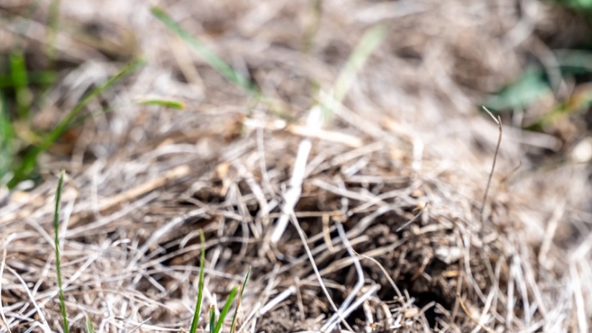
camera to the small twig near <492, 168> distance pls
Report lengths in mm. Roughly 431mm.
